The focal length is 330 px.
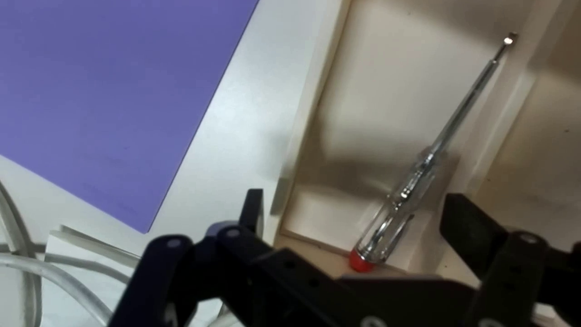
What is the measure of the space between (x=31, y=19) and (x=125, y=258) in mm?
154

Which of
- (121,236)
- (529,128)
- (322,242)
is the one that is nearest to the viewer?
(529,128)

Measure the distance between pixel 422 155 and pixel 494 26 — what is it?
0.227 feet

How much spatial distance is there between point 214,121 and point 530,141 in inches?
6.67

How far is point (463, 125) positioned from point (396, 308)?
124 mm

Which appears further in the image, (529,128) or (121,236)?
(121,236)

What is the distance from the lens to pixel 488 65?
6.44 inches

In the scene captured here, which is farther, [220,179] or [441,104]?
[220,179]

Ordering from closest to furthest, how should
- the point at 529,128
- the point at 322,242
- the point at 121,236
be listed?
the point at 529,128, the point at 322,242, the point at 121,236

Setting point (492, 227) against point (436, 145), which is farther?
point (436, 145)

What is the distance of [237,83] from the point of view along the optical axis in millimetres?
183

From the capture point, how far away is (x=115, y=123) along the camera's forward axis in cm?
20.0

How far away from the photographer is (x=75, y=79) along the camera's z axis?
195 mm

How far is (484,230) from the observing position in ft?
0.42

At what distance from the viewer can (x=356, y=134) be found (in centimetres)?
18.3

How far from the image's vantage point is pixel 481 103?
169 millimetres

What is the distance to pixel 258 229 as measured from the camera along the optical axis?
130 mm

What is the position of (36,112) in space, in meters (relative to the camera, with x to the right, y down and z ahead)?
(-0.156, -0.032, 0.205)

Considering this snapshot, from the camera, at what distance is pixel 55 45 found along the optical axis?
0.19 meters

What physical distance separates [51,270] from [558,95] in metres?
0.31

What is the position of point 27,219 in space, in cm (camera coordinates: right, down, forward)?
(-18.4, 3.8, 23.3)

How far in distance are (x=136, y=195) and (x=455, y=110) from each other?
0.639 feet

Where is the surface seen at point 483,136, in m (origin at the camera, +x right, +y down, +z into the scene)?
(0.100, -0.015, 0.174)
